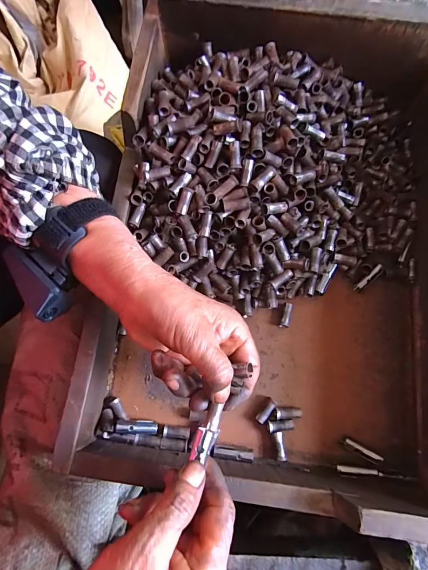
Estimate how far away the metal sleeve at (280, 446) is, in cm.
30.9
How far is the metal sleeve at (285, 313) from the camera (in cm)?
34.1
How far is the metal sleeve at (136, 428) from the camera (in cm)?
30.7
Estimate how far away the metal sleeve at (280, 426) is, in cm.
31.4
